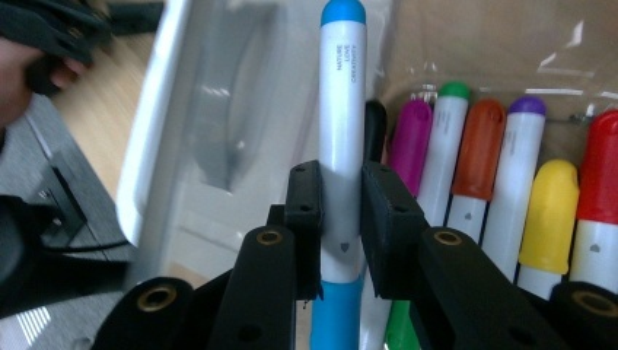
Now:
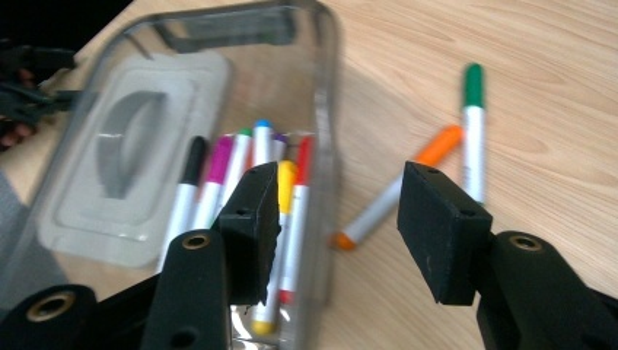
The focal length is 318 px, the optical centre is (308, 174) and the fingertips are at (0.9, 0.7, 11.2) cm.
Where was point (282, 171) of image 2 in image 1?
[553, 183]
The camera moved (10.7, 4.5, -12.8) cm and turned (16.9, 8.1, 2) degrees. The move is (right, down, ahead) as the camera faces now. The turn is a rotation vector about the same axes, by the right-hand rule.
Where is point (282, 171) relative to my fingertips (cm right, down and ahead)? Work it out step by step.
Same point in image 1: (553, 183)
Lens distortion: small
With the camera's turn undone = (553, 183) rotated by (-16.9, -8.1, -2) degrees = (499, 268)
Disparity in x = 499 - 282 = 217 px
Pixels from centre = 499 - 308 = 191 px
Depth = (focal length * move right - pixels from centre * move ahead) / disparity = (318 * 10.7 - 191 * (-12.8)) / 217 = (3402.6 - (-2444.8)) / 217 = 5847.4 / 217 = 26.9 cm
Right of the camera = (x - centre x) * depth / focal length = (282 - 308) * 26.9 / 318 = -2.2 cm
Down from the camera = (y - centre y) * depth / focal length = (171 - 174) * 26.9 / 318 = -0.3 cm
Offset = (right, down, depth) - fingertips = (-2.2, -0.3, 26.9) - (0.9, 0.7, 11.2) = (-3.1, -1.0, 15.7) cm
If I closed now, would that point be between the fingertips? no
